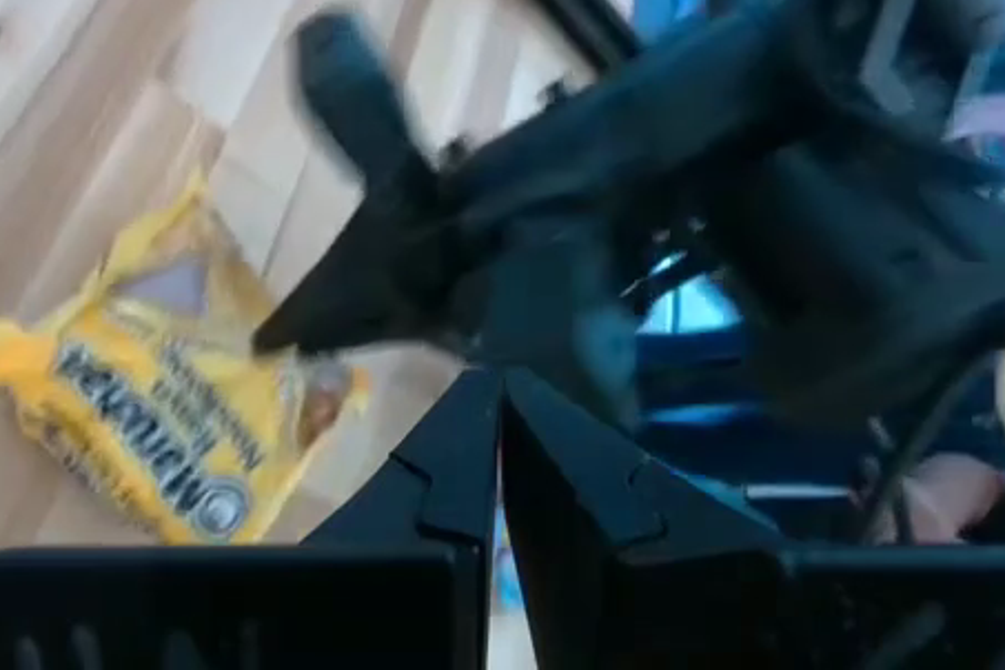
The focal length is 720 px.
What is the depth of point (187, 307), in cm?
27.6
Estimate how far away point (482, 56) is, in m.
0.55
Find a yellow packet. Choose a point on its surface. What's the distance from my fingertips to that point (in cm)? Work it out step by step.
Where the fingertips would meet: pixel (494, 404), depth ~ 11.0 cm
Yellow packet: pixel (183, 422), depth ~ 25.8 cm
Ahead = object depth - fingertip depth = 25.8 - 11.0 = 14.8 cm
Right of the fingertips ~ -9.8 cm
Down from the fingertips ~ 3.3 cm
Straight-line distance = sqrt(ahead**2 + right**2 + down**2) = sqrt(14.8**2 + (-9.8)**2 + 3.3**2) = 18.1 cm
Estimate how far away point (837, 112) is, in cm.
19.4
